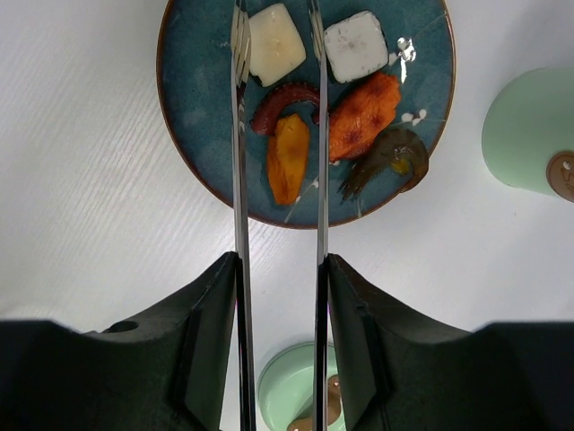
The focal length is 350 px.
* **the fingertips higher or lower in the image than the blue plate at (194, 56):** lower
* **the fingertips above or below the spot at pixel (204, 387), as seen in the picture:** above
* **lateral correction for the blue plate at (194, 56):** left
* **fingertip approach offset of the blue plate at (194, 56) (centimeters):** 15.4
